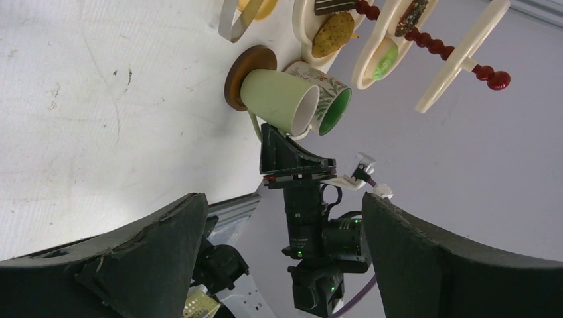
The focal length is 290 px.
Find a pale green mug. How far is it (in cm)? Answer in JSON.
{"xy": [278, 96], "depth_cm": 40.5}
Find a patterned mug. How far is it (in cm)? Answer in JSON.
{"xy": [334, 95], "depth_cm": 49.3}
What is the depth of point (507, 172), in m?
0.627
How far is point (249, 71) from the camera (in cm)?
43.5
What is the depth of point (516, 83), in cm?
60.1
